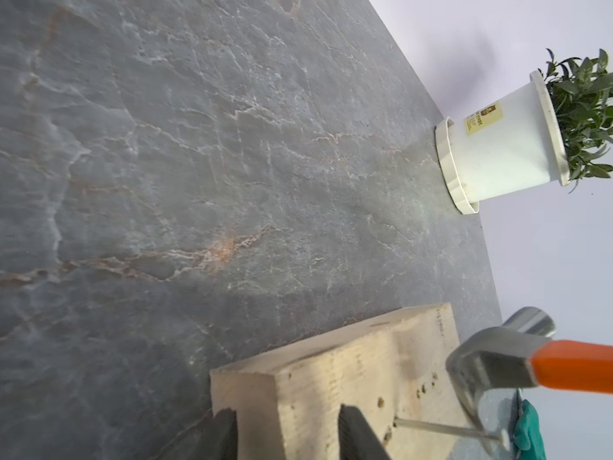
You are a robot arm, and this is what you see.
(1) Work out how far the pale wooden block is from the camera's viewpoint.
a) 3 in b) 5 in
Solution: b) 5 in
